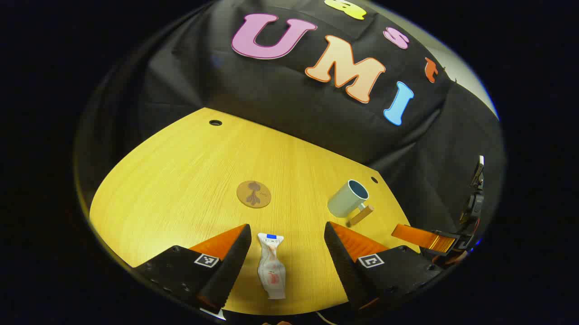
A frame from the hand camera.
Would you say the coaster at column 253, row 193 is closer to the viewer than the toothpaste at column 271, row 267, or farther from the viewer?
=> Farther.
Taking the coaster at column 253, row 193 as the starting point, is the toothpaste at column 271, row 267 up or down in the frame?
=> Down.
Is the coaster at column 253, row 193 thinner than 0.06 m in width? (Y/N)
=> N.
